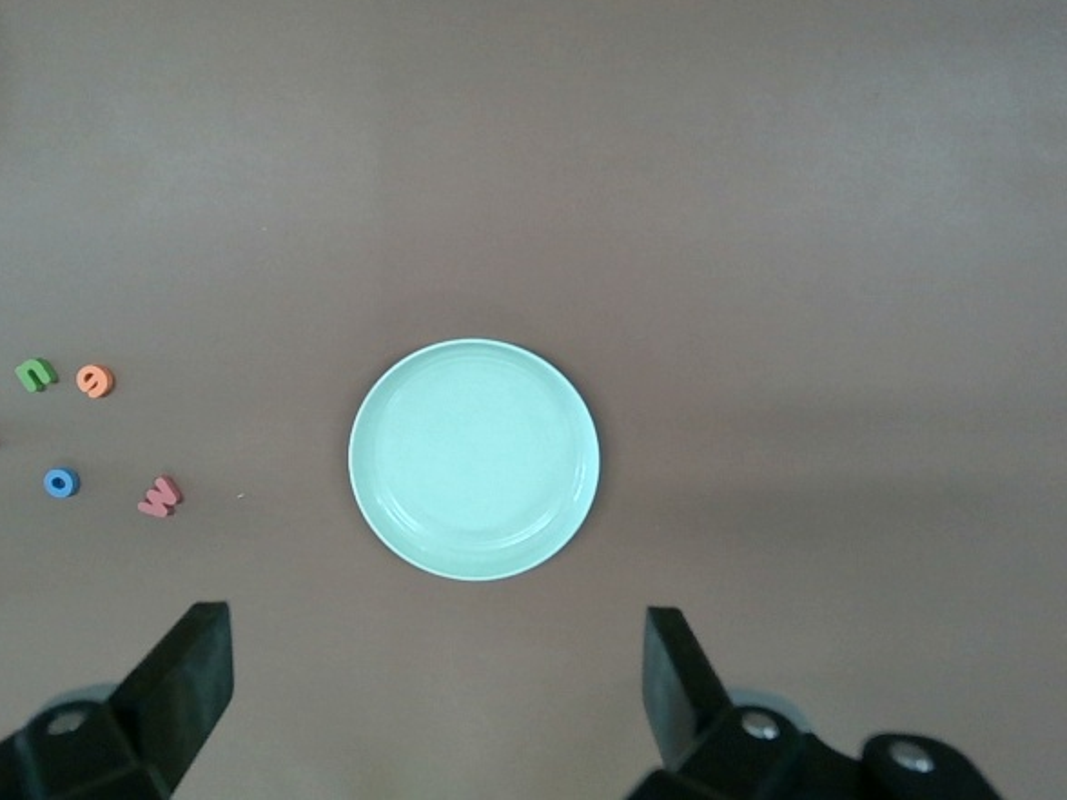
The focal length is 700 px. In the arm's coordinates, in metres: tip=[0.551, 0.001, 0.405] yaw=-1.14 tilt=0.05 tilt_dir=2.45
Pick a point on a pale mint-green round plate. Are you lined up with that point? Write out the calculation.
Pale mint-green round plate: at (472, 441)
Spot straight below the gripper: (495, 373)
Gap right in the picture ≈ -0.018 m
Gap up in the picture ≈ -0.057 m
Picture right, in the arm's axes = (cos(yaw), sin(yaw)) = (cos(-1.14), sin(-1.14)) = (0.418, -0.909)
Picture up, in the arm's axes = (-sin(yaw), cos(yaw)) = (0.909, 0.418)
Move = gap right * picture right + gap up * picture up = -0.018 * (0.418, -0.909) + (-0.057) * (0.909, 0.418) = (-0.059, -0.007) m
New position = tip + move = (0.551, 0.001) + (-0.059, -0.007) = (0.492, -0.006) m
Length of the move = sqrt((-0.059)^2 + (-0.007)^2) = 0.059 m
Lined up (within 0.02 m)? 0.059 >= 0.02, so no
